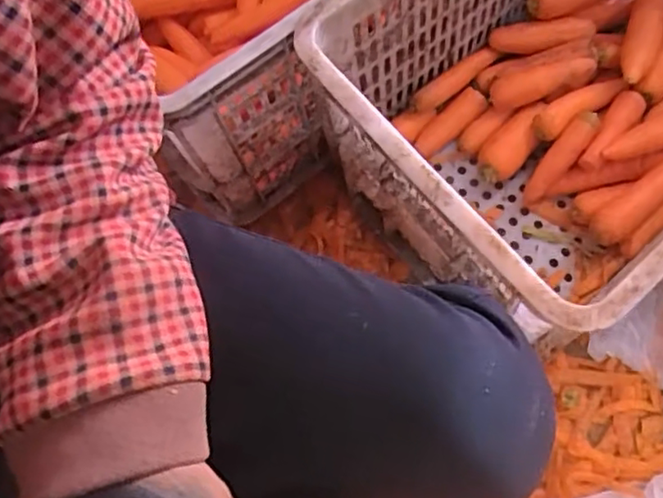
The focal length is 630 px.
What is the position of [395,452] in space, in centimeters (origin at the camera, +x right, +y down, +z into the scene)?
(3.0, 9.0, 28.7)

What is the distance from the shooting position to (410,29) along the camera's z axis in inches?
24.42

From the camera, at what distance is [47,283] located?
1.019 feet

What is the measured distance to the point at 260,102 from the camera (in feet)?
2.011

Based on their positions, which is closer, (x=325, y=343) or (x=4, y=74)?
(x=4, y=74)

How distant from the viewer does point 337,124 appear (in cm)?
59.3

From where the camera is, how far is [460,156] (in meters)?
0.749

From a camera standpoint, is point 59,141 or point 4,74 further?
point 59,141

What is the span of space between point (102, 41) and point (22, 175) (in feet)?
0.245

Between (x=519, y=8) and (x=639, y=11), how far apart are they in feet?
0.477

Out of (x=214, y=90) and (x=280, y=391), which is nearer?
(x=280, y=391)

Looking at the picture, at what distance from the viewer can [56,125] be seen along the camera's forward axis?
32.4 cm

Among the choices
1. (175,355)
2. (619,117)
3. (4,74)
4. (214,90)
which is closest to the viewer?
(4,74)

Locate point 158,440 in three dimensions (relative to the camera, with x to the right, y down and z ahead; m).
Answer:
(-0.071, 0.080, 0.289)

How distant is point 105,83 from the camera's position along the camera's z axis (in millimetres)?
337

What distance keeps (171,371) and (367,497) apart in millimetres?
104

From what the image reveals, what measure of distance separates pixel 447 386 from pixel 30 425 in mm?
179

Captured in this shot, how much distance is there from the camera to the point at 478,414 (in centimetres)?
28.0

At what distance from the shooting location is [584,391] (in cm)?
66.0

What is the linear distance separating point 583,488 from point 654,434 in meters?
0.097

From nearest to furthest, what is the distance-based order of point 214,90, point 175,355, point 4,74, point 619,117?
point 4,74 < point 175,355 < point 214,90 < point 619,117

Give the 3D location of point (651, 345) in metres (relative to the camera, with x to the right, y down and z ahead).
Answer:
(0.347, 0.105, 0.649)

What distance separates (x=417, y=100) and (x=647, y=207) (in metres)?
0.286
